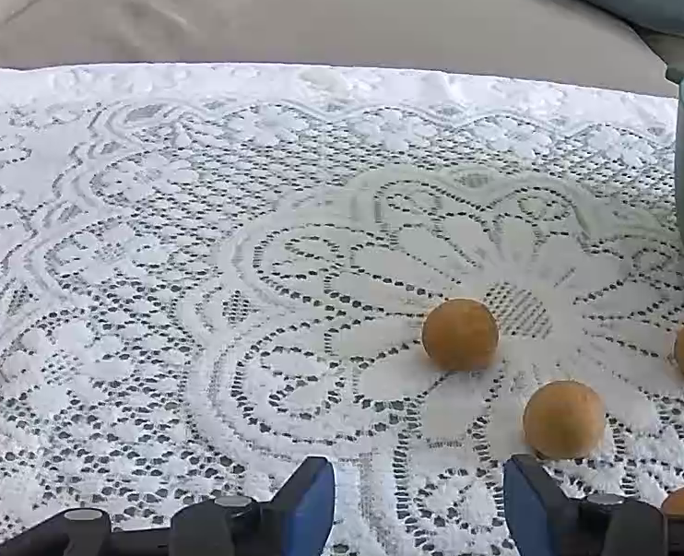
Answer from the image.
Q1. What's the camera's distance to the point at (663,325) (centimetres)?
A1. That's 27.5 centimetres.

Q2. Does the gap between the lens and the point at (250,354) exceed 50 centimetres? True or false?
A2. false

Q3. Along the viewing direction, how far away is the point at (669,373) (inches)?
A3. Roughly 9.8 inches.

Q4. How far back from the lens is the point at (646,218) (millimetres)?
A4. Estimated at 346 millimetres.

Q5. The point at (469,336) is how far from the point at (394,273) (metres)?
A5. Roughly 0.064 metres in a straight line.

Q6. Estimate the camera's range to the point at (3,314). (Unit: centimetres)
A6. Roughly 26.2 centimetres from the viewpoint.

